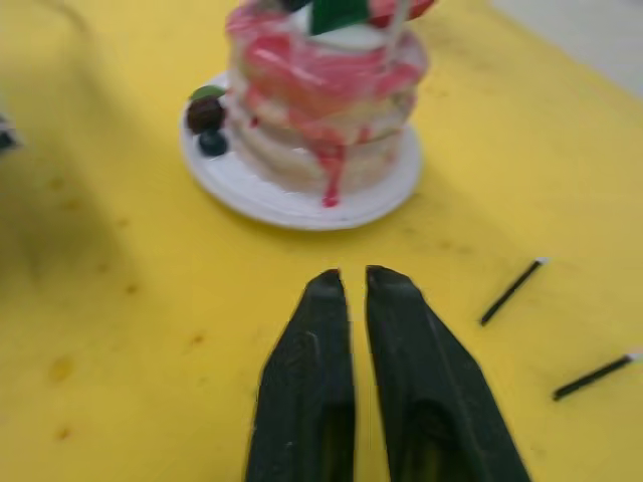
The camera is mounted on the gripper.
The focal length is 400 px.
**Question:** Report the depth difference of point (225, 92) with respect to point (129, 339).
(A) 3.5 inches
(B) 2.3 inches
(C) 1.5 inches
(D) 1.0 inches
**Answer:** B

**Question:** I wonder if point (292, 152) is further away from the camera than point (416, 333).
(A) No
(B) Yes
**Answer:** B

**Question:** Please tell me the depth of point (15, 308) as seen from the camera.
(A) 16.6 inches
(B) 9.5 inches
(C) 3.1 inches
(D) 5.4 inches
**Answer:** D

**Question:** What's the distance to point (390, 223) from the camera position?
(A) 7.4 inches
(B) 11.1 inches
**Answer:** A

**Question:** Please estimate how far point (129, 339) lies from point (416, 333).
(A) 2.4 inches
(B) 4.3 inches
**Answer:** B

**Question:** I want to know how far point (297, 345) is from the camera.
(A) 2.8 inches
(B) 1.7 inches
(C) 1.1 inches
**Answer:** A

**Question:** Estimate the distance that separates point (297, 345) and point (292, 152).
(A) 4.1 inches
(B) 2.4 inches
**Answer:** A

